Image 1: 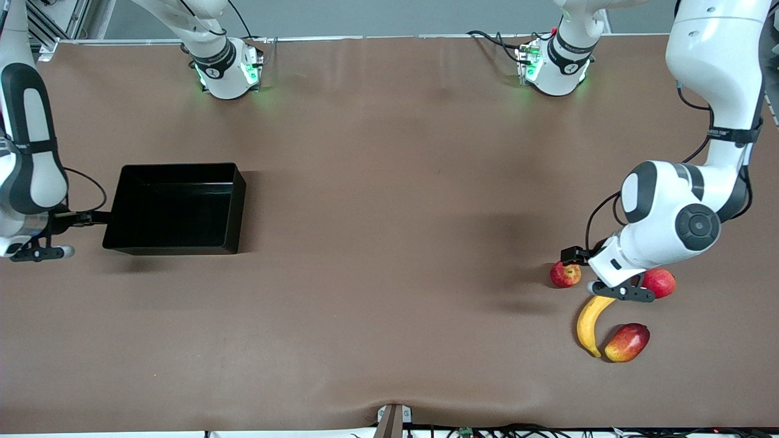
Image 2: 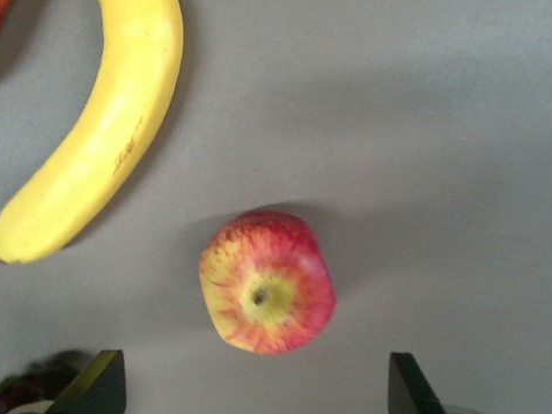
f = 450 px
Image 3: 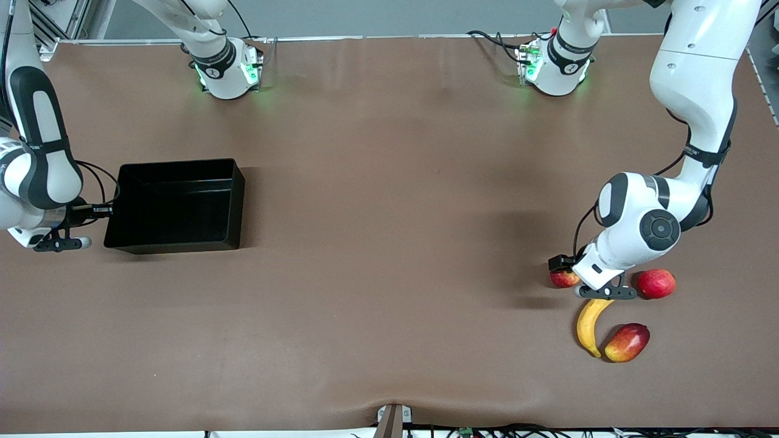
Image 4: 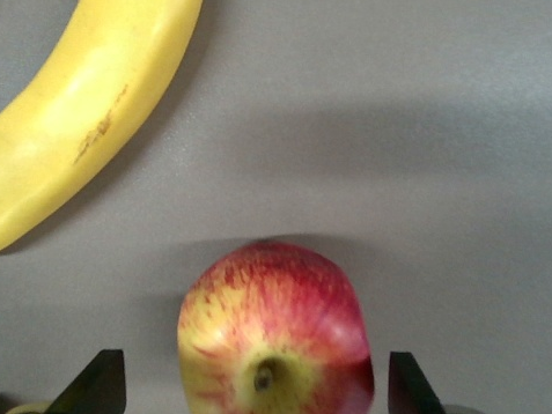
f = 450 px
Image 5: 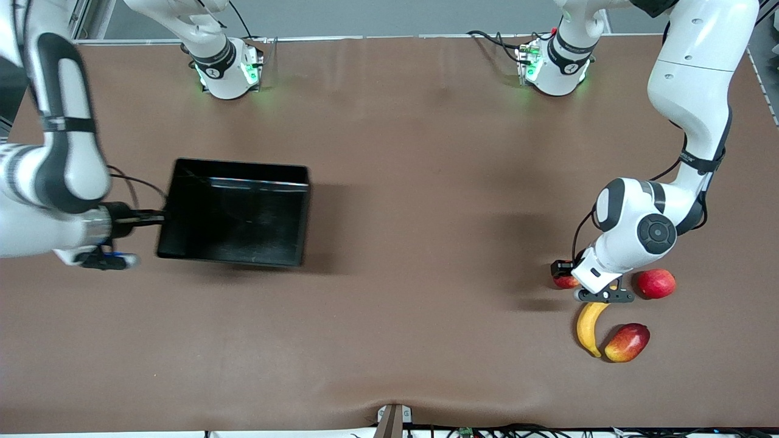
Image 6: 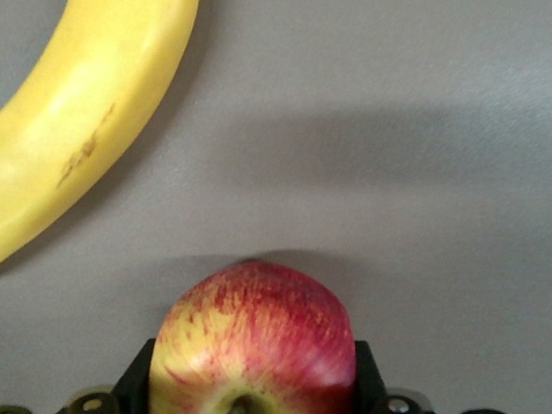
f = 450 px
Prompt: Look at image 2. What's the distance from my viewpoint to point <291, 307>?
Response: About 0.215 metres

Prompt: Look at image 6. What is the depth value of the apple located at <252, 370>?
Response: About 0.121 metres

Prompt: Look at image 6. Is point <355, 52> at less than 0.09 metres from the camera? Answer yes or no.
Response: No

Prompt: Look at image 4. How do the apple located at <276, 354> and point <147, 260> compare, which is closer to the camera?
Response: The apple located at <276, 354>

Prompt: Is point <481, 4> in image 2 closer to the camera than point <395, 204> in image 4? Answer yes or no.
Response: No

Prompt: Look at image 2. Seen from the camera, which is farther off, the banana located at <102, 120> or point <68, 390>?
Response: The banana located at <102, 120>

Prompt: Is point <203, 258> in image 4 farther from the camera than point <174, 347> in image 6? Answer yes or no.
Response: Yes

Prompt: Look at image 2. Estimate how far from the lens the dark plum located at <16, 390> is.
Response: About 0.249 metres

